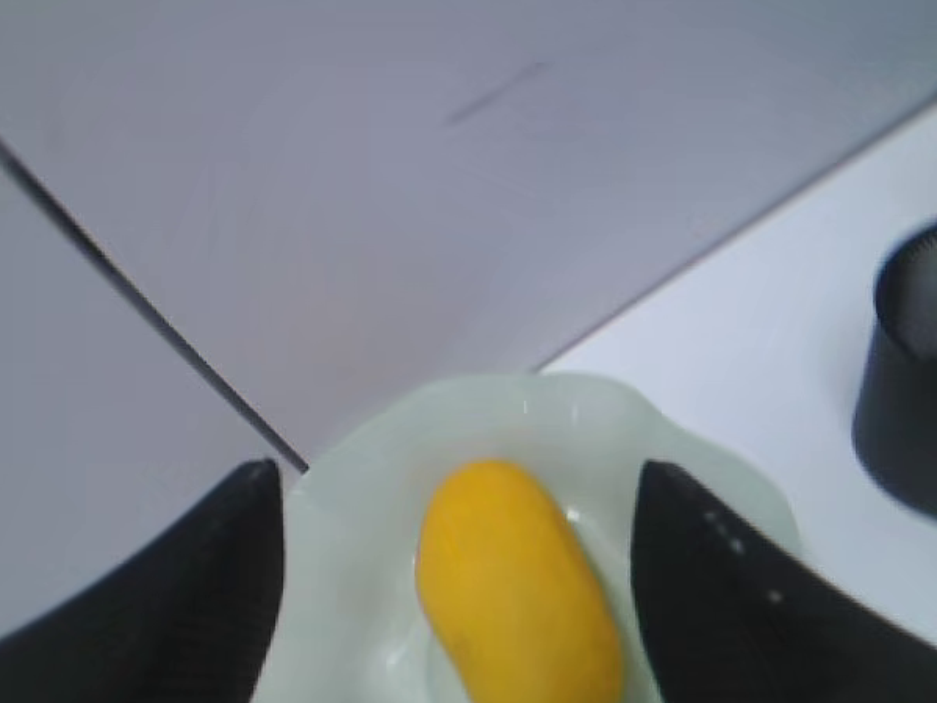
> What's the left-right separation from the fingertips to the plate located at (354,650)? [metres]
Lining my fingers up with the plate located at (354,650) takes a sideways move of 0.038m left.
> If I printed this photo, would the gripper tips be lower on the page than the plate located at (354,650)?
No.
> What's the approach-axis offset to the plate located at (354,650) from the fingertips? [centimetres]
Along the tool axis, the plate located at (354,650) sits beyond the tool tip by 15.0cm.
